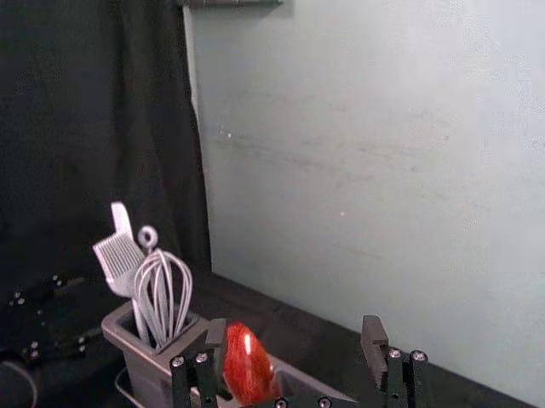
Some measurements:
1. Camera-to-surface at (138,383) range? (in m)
The surface at (138,383) sits 0.322 m from the camera.
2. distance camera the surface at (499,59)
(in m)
The image puts the surface at (499,59) at a depth of 0.531 m.
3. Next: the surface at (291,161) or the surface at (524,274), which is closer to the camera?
Comparing the surface at (291,161) and the surface at (524,274), the smaller distance from the camera belongs to the surface at (524,274).
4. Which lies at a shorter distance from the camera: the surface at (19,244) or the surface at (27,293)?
In the depth comparison of the surface at (19,244) and the surface at (27,293), the closer one is the surface at (27,293).
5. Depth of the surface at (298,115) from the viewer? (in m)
The range from the camera to the surface at (298,115) is 0.742 m.
